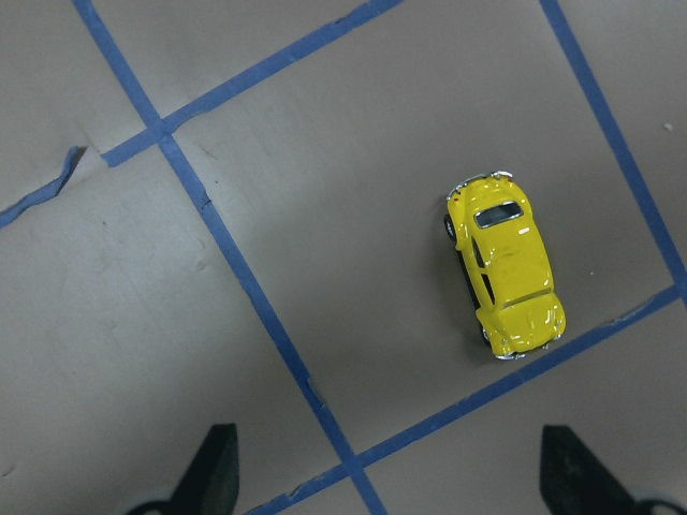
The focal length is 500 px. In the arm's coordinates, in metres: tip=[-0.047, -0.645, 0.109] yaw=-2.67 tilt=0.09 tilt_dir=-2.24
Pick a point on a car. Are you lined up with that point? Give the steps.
Car: at (490, 224)
Where the gripper would land: (351, 344)
Error right in the picture ≈ 0.077 m
Error up in the picture ≈ 0.066 m
Picture right, in the arm's axes = (cos(yaw), sin(yaw)) = (cos(-2.67), sin(-2.67)) = (-0.891, -0.454)
Picture up, in the arm's axes = (-sin(yaw), cos(yaw)) = (0.454, -0.891)
Move = error right × picture right + error up × picture up = 0.077 × (-0.891, -0.454) + 0.066 × (0.454, -0.891) = (-0.039, -0.094) m
Target = tip + move = (-0.047, -0.645) + (-0.039, -0.094) = (-0.086, -0.739) m
Distance to move = √((-0.039)² + (-0.094)²) = 0.102 m
Lined up (within 0.02 m)? 0.102 ≥ 0.02, so no
